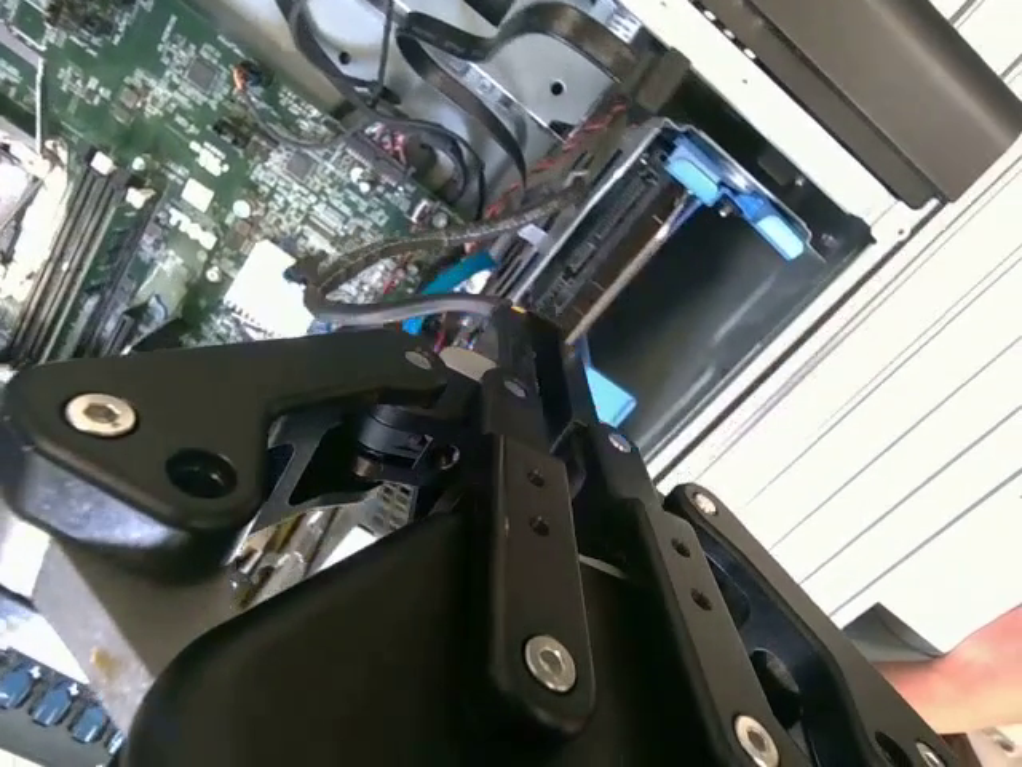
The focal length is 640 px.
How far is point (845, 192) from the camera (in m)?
0.171
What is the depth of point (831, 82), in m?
0.159
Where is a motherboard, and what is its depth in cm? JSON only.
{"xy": [182, 214], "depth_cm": 33.5}
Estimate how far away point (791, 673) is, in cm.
9.8
